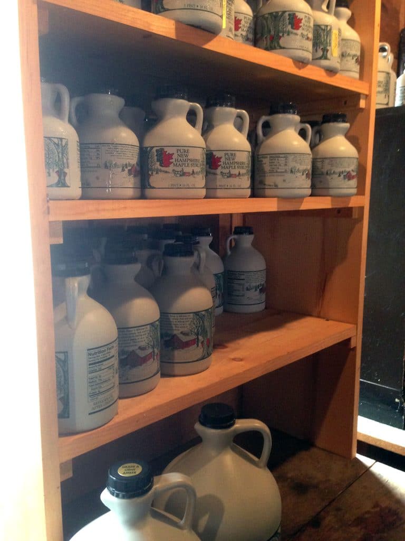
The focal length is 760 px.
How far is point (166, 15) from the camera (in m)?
1.06
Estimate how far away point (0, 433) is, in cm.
105.4
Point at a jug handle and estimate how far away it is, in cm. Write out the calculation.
Location: (174, 485)
Opposite edges: (166, 473), (190, 528)
Span in the image = sqrt((190 - 166)**2 + (528 - 473)**2) = 60 px
True span ~ 8.6 cm
Depth = focal length * true span / span in the image = 760 * 8.6 / 60 = 108.9 cm
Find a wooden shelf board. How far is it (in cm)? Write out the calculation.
Location: (188, 206)
Opposite edges: (48, 210), (363, 202)
Span in the image = sqrt((363 - 48)**2 + (210 - 202)**2) = 315 px
True span ~ 44.6 cm
Depth = focal length * true span / span in the image = 760 * 44.6 / 315 = 107.6 cm
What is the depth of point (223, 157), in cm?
120.6
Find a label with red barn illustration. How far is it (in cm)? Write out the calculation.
Location: (138, 353)
Opposite edges: (132, 382), (144, 325)
Span in the image = sqrt((144 - 132)**2 + (382 - 325)**2) = 58 px
True span ~ 8.5 cm
Depth = focal length * true span / span in the image = 760 * 8.5 / 58 = 111.4 cm
